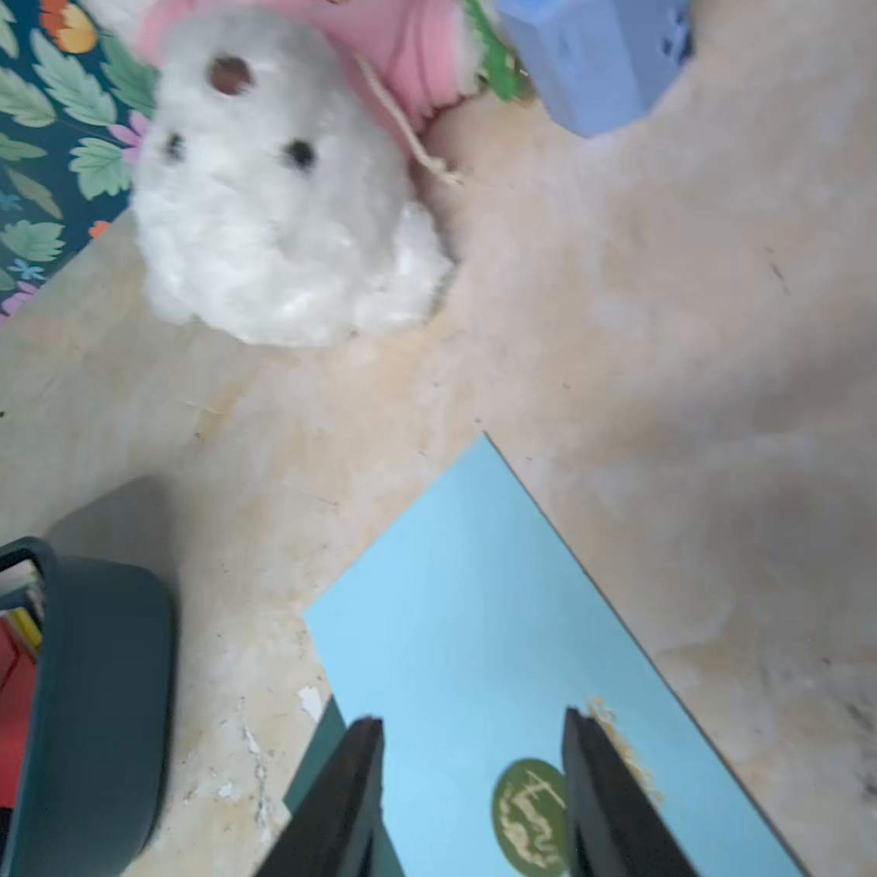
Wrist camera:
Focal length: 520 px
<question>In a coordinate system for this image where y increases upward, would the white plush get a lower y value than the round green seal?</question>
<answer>no</answer>
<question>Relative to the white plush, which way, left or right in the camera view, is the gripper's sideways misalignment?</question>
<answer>right</answer>
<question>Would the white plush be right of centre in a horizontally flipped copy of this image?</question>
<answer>yes</answer>
